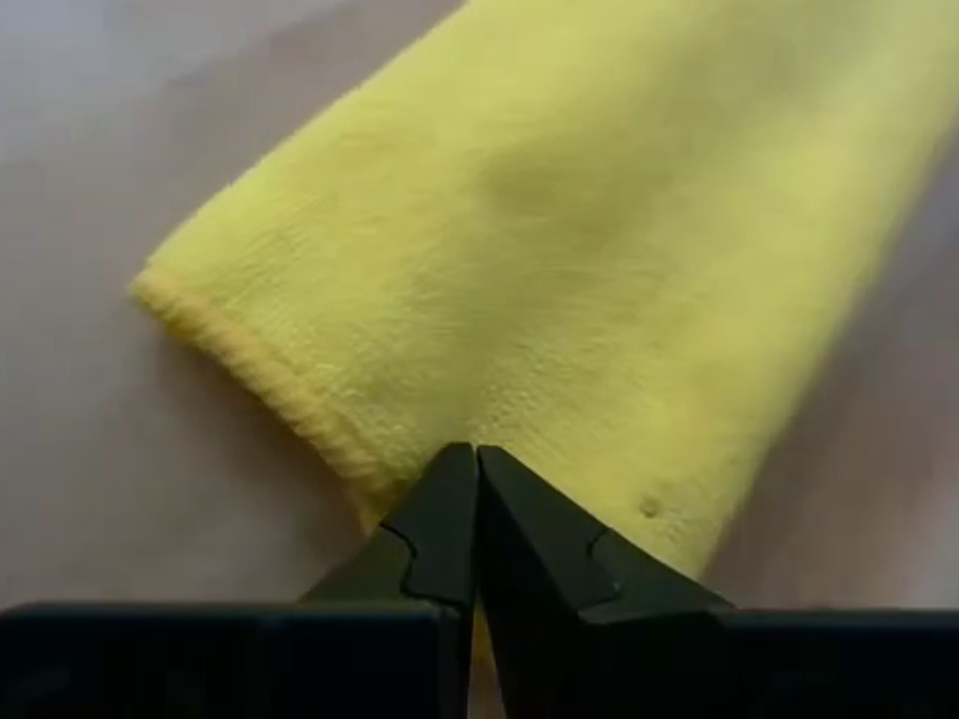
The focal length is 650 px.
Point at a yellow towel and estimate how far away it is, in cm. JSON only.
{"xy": [538, 262], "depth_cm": 12.8}
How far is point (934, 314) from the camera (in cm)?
16.9
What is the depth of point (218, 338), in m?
0.104
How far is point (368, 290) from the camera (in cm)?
11.4
